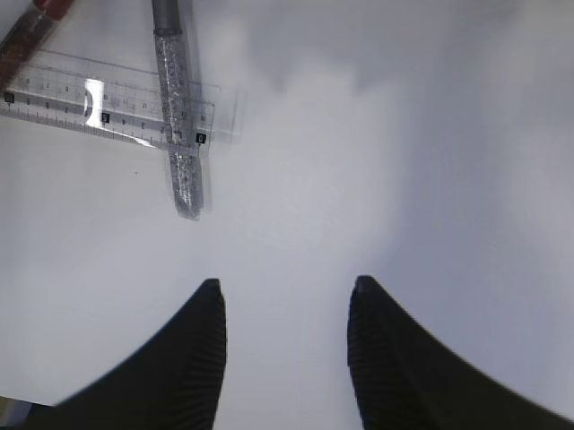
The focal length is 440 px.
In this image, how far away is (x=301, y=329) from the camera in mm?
279

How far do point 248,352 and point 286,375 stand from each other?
30 millimetres

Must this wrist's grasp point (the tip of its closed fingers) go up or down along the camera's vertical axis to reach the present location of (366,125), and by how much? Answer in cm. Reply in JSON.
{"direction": "up", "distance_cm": 6.4}

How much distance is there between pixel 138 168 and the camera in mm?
250

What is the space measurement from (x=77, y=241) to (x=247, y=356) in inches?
5.08

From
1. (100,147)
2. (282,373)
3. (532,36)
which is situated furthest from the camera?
(282,373)

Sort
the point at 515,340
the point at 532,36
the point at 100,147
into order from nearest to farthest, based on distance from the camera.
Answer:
the point at 532,36, the point at 100,147, the point at 515,340

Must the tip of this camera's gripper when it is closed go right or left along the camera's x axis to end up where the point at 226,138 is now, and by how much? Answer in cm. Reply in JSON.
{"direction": "left", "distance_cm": 3.3}

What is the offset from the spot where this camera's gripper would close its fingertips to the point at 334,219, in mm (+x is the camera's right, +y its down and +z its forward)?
(27, -13, 131)

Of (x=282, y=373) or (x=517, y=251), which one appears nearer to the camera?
(x=517, y=251)

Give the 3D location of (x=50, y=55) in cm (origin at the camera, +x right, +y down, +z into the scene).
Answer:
(-12.3, -7.4, 23.0)

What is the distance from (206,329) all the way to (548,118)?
0.208m

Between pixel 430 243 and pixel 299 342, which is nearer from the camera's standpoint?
pixel 430 243

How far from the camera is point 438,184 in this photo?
239 mm

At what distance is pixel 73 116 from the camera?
0.743ft

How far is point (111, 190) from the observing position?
0.256 meters

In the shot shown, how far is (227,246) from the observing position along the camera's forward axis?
0.263 m

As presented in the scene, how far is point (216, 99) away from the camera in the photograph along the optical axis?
0.233 metres

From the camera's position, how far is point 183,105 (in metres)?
0.225

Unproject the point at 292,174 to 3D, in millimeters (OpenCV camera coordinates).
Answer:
(2, -13, 244)

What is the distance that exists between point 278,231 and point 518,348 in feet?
0.536

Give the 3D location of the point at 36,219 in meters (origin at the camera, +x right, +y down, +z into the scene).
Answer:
(-0.152, 0.013, 0.267)

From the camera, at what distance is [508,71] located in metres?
0.217

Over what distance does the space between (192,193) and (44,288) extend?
0.127 metres

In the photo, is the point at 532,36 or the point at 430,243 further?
the point at 430,243

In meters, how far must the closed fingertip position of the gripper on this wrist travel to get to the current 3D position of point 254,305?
0.162

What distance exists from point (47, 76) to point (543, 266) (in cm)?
28.9
